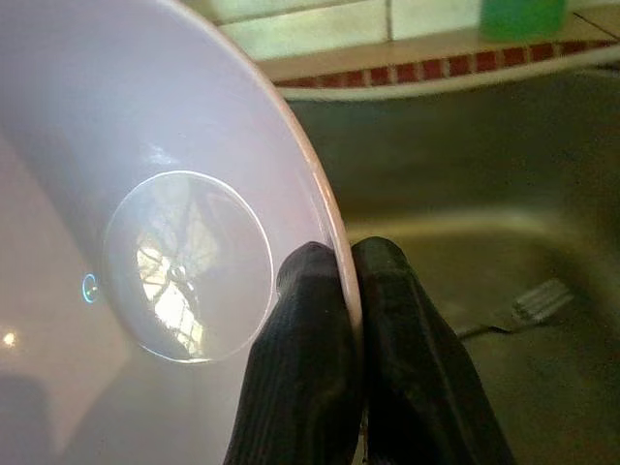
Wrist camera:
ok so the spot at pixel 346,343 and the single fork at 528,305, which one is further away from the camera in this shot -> The single fork at 528,305
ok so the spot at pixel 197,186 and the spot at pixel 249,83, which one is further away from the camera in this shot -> The spot at pixel 197,186
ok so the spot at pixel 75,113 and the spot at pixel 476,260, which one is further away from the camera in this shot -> The spot at pixel 476,260
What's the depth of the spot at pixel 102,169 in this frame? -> 12.2 cm
